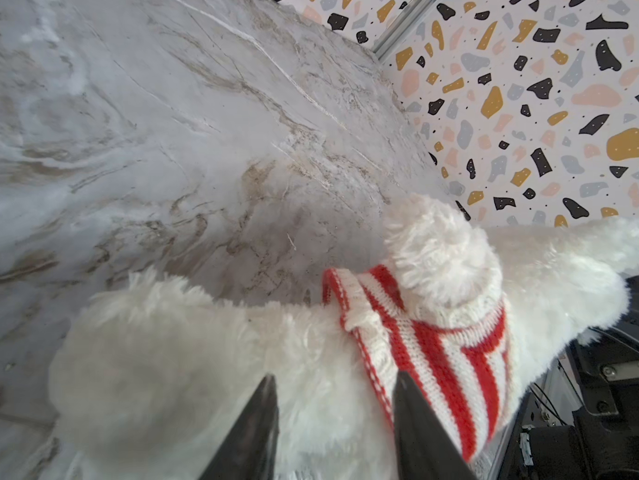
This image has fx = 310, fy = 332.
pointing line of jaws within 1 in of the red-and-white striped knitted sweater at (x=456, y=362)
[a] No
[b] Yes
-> a
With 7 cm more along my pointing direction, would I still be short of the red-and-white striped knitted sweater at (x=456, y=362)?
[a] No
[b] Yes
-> a
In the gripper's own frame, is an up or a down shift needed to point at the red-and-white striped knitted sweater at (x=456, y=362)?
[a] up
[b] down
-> b
